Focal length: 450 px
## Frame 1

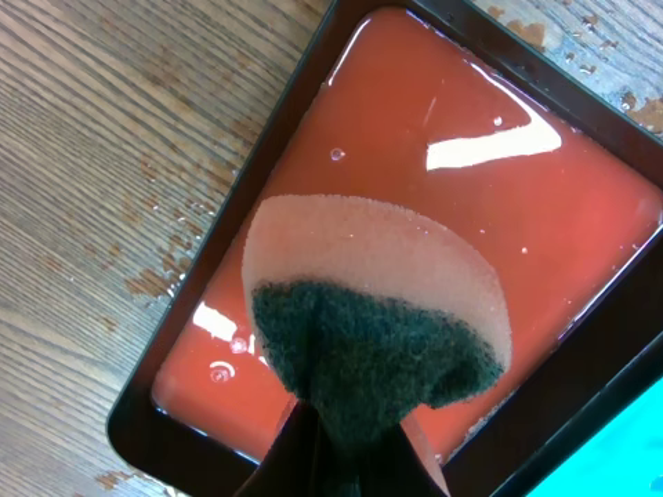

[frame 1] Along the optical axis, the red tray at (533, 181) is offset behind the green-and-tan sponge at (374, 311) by 134 millimetres.
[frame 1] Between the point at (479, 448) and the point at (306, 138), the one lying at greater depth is the point at (479, 448).
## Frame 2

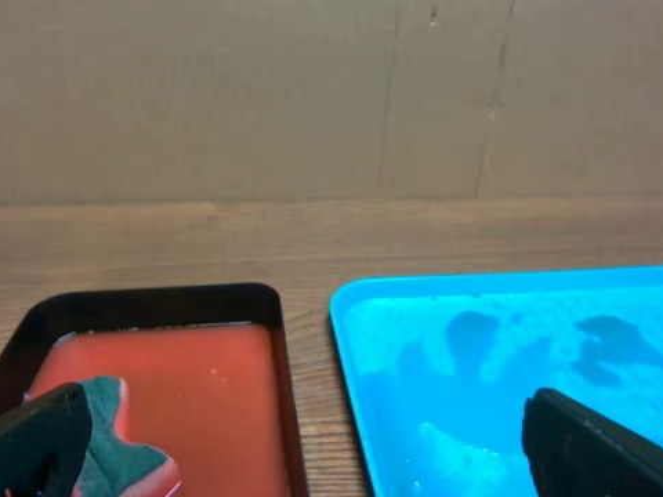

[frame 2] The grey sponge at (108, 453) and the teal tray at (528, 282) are 383 millimetres apart.
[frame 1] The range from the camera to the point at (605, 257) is 215 millimetres.
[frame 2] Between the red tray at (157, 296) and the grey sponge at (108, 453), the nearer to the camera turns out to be the grey sponge.
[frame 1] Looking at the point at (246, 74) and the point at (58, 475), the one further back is the point at (58, 475).
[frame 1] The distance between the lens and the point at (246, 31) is 203 millimetres.
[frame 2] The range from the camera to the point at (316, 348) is 360 millimetres.
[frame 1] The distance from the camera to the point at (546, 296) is 225 millimetres.
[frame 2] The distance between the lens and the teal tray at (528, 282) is 444 millimetres.
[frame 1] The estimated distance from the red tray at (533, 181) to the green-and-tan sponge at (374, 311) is 165 millimetres.
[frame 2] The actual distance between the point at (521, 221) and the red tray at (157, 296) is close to 462 millimetres.
